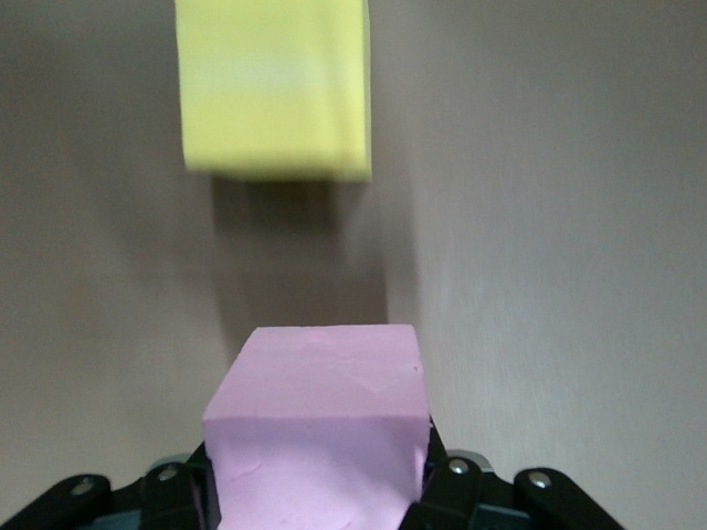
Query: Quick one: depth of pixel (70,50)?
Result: ~0.194 m
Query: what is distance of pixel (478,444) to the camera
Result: ~0.211 m
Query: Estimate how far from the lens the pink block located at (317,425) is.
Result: ~0.112 m
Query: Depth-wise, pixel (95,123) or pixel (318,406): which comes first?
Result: Pixel (318,406)
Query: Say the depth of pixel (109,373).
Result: ~0.216 m
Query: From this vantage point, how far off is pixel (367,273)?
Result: ~0.201 m
